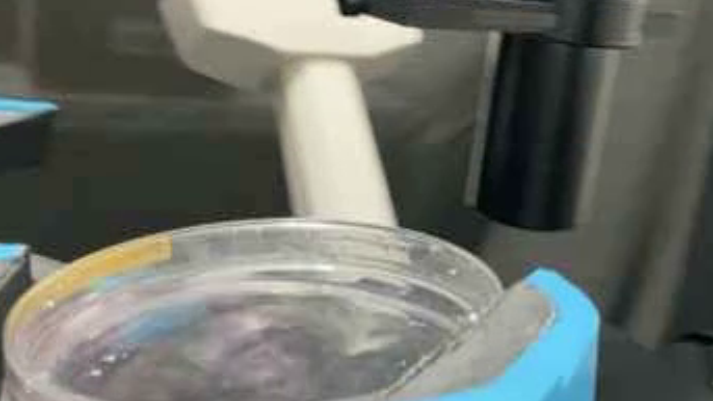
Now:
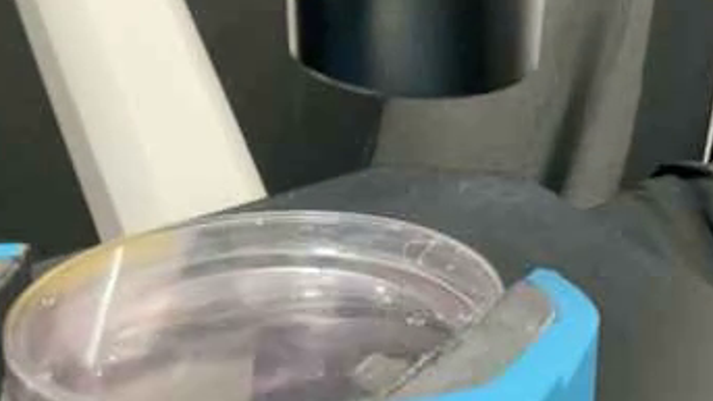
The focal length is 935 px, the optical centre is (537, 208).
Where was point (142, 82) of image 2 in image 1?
[358, 219]
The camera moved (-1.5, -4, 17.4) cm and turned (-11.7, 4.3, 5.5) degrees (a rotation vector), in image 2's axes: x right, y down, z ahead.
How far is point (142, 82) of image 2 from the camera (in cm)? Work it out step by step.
Match in image 1: (358, 219)
Lens distortion: small
Without the rotation = (358, 219) rotated by (11.7, -4.3, -5.5) degrees = (273, 46)
Parallax in x = 273 - 142 = 131 px
Pixels from centre = 273 - 537 = -264 px
Depth = (focal length × move right - pixels from centre × move ahead) / parallax = (935 × (-1.5) - (-264) × 17.4) / 131 = (-1402.5 - (-4593.6)) / 131 = 3191.1 / 131 = 24.4 cm
